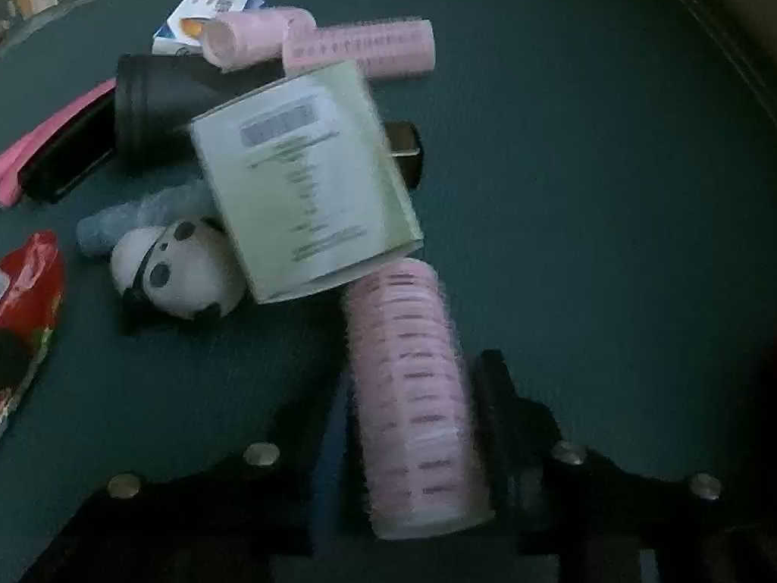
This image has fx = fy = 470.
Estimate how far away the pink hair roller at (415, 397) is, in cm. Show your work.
Actual size: about 2.7 cm
Edges: (354, 409), (470, 388)
Size in pixels = sqrt((470 - 354)^2 + (409 - 388)^2) = 118 px
Depth = focal length * actual size / size in pixels = 470 * 2.7 / 118 = 10.8 cm
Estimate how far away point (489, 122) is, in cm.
19.6
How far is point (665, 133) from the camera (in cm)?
19.1
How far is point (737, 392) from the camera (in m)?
0.115
